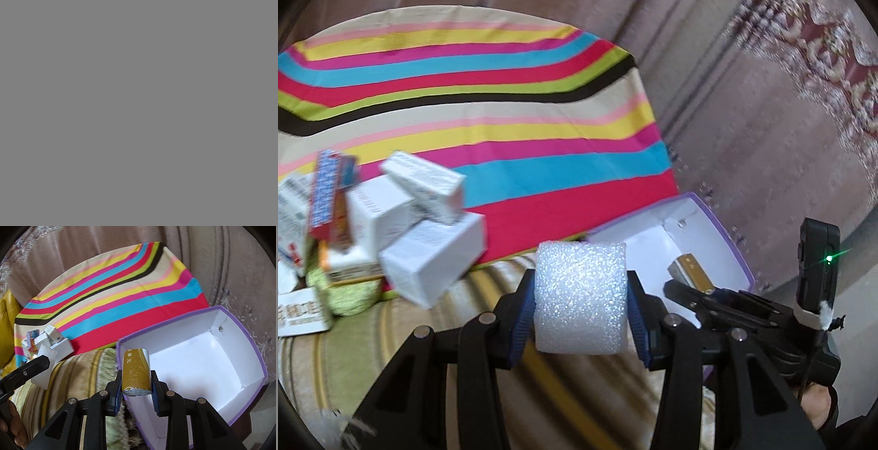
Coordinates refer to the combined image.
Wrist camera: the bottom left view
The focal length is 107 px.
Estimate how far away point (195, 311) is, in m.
0.219
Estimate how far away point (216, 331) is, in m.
0.273
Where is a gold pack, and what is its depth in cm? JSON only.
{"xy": [135, 369], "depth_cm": 9.5}
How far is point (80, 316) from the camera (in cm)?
32.4
